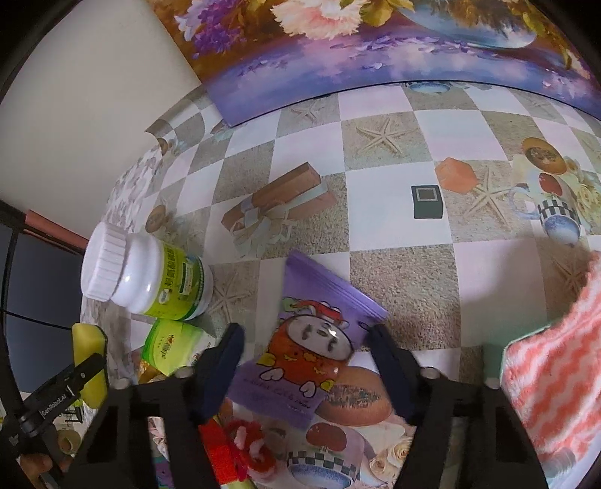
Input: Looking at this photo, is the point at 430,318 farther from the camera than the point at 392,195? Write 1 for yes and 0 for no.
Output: 0
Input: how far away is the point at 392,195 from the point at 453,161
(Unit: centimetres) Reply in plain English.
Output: The real-world distance between the point at 453,161 and the point at 392,195 is approximately 5.6 centimetres.
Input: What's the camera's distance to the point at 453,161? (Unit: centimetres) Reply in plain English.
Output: Looking through the camera, the point at 453,161 is about 12.7 centimetres away.
